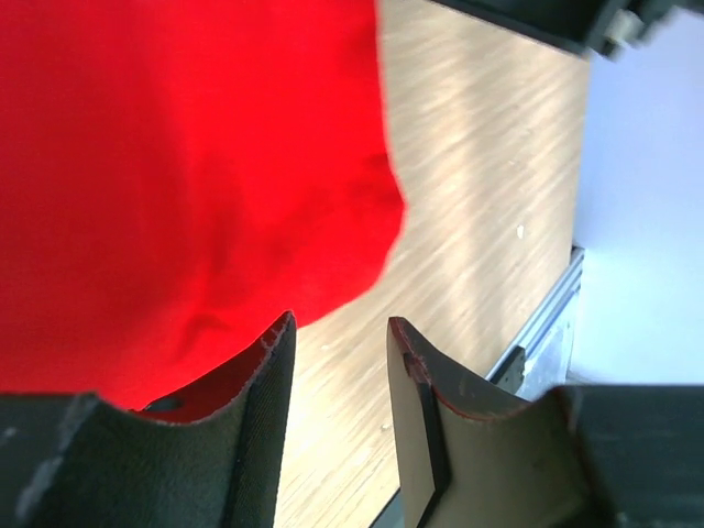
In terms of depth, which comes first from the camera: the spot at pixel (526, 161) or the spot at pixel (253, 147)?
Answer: the spot at pixel (253, 147)
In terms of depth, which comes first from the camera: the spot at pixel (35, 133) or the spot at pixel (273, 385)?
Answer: the spot at pixel (273, 385)
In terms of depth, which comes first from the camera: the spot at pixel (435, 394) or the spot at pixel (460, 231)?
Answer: the spot at pixel (435, 394)
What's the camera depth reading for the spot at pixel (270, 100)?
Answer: 18 centimeters
